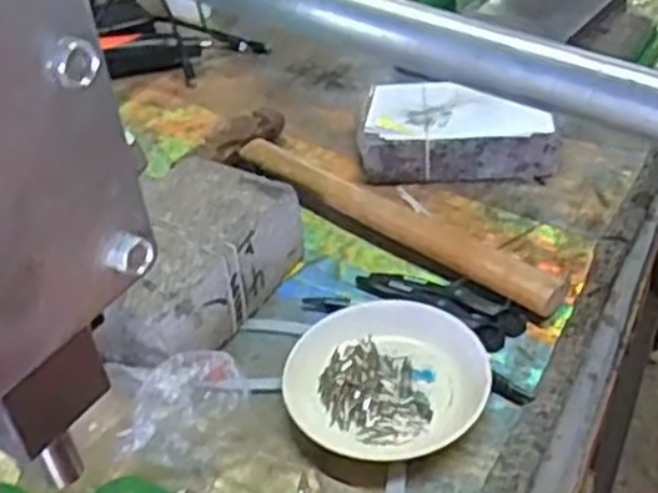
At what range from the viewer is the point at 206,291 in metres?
0.53

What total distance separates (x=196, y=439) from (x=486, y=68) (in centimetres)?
33.7

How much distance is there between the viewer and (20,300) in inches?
8.18

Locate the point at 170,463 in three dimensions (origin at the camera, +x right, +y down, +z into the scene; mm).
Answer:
(-86, 118, 480)

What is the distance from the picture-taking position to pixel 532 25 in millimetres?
781

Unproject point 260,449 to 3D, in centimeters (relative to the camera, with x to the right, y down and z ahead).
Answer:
(-3.9, 11.7, 50.3)

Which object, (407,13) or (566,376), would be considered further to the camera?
(566,376)

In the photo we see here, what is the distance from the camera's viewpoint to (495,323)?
1.804 feet

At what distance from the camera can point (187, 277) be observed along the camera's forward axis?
0.53 metres

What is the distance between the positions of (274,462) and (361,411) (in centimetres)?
5.8

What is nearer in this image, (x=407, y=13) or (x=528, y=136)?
(x=407, y=13)

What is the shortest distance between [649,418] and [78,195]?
41.75 inches

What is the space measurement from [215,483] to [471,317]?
0.19 metres

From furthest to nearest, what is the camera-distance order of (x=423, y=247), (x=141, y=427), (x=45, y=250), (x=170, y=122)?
(x=170, y=122) → (x=423, y=247) → (x=141, y=427) → (x=45, y=250)

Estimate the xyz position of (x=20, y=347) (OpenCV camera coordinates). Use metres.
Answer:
(-0.074, 0.024, 0.213)

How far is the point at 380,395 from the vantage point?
0.52 meters

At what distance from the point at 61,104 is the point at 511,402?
0.37 m

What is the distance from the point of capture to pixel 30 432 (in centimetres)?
22.7

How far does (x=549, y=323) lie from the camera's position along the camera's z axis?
547mm

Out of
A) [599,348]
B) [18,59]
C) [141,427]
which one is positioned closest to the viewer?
[18,59]

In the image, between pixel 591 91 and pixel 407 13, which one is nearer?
pixel 591 91

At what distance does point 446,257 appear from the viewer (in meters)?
0.59

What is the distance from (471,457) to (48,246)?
12.92 inches
